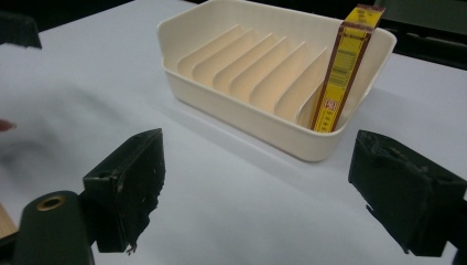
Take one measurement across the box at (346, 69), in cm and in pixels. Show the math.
Actual span ≈ 2.3 cm
Endpoints: (330, 62), (356, 73)
Apparent span = √((356 - 330)² + (73 - 62)²) = 28 px
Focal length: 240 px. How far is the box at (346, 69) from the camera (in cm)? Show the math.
Depth = focal length · actual span / apparent span = 240 · 2.3 / 28 = 19.7 cm
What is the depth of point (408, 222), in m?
0.066
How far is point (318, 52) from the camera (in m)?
0.294
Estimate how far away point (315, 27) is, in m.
0.284
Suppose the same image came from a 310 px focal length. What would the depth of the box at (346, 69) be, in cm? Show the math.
Depth = focal length · actual span / apparent span = 310 · 2.3 / 28 = 25.5 cm
